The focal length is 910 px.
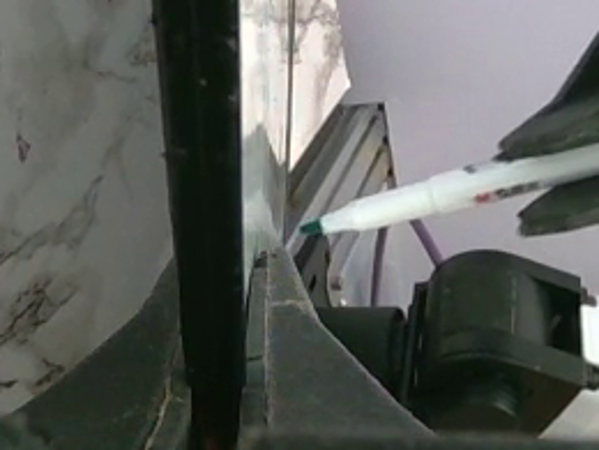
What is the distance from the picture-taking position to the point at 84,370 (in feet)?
0.308

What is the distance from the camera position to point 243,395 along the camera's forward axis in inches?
3.52

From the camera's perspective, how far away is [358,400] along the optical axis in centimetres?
8.6

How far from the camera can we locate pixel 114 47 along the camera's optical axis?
0.330 m

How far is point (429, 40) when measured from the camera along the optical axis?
0.708 m

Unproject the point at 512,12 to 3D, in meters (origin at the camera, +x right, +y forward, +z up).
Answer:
(0.163, 0.683, 0.162)

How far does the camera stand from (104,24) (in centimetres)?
32.5

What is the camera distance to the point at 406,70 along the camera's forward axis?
0.725 m

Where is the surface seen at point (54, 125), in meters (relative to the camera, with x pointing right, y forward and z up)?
(-0.080, 0.291, 0.033)

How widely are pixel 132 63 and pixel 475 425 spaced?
0.221 m

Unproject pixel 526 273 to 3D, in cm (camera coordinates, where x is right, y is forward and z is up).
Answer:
(10.9, 43.9, -2.2)

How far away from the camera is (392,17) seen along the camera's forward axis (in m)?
0.707

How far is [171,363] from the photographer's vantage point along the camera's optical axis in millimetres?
95

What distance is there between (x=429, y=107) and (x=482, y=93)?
44 millimetres

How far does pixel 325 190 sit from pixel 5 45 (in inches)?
13.51

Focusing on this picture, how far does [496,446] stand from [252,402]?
0.054 metres
